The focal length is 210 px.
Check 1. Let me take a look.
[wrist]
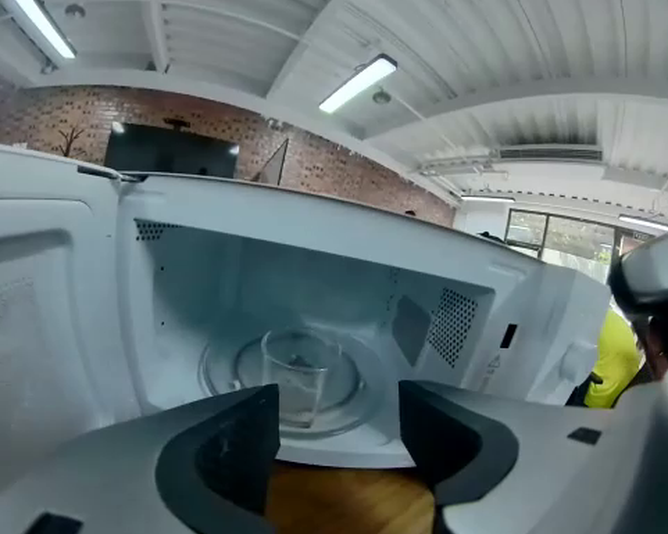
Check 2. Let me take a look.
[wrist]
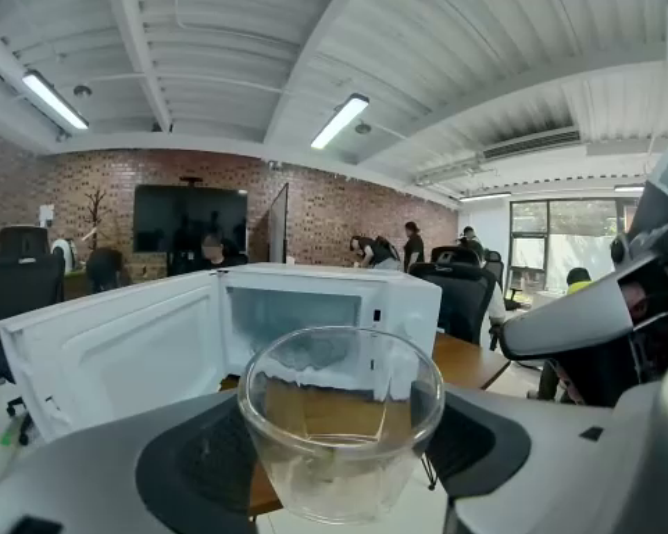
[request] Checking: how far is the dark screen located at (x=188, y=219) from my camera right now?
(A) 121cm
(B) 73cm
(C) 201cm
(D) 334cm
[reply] C
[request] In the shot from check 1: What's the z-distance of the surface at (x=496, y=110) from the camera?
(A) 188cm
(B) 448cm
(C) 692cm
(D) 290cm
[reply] A
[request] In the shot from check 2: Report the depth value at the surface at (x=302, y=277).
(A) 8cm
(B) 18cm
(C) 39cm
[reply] C
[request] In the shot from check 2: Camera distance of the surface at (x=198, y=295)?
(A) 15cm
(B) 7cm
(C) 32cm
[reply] C
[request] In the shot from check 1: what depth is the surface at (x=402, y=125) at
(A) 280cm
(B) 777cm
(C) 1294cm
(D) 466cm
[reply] A
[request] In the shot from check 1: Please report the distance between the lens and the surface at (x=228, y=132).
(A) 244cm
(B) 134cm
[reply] A
